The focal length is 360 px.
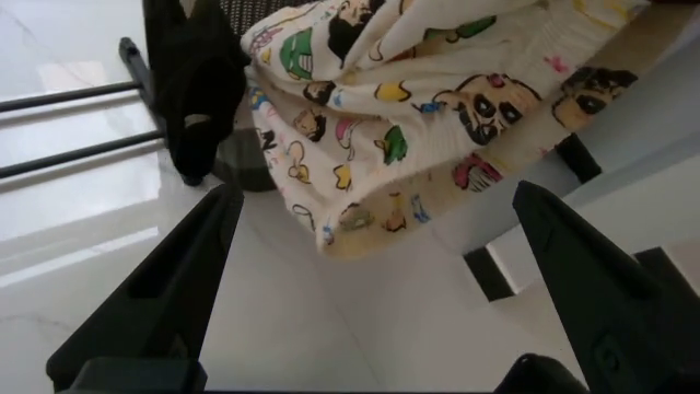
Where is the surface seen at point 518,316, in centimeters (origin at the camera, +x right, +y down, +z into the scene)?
(49.9, 34.5, 102.3)

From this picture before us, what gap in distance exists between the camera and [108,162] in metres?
0.766

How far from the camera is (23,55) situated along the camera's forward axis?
0.795 metres

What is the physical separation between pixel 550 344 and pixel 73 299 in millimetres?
1181

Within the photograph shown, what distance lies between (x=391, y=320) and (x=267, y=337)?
0.991ft

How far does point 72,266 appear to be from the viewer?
2.166ft

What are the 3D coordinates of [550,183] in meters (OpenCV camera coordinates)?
(0.748, -0.052, 1.294)

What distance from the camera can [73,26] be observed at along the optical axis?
0.874 metres

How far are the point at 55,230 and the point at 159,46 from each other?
0.486 metres

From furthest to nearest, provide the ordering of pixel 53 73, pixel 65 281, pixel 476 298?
pixel 476 298
pixel 53 73
pixel 65 281

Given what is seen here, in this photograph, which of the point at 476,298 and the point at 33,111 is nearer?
the point at 33,111

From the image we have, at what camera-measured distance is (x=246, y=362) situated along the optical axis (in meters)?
0.709

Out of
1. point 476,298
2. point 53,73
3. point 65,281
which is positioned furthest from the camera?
point 476,298

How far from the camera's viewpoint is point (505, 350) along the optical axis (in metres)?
0.955

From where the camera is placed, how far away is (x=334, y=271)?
2.856ft

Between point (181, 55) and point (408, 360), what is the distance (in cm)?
77.7

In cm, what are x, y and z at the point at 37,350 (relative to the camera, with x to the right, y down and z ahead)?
(-51.5, 25.6, 59.0)

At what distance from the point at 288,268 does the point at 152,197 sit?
1.101 ft

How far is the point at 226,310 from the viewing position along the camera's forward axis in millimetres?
738

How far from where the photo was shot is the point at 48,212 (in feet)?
2.236

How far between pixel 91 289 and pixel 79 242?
9.7cm

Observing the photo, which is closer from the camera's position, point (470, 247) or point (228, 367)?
point (228, 367)

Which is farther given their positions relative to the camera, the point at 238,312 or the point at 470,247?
the point at 470,247
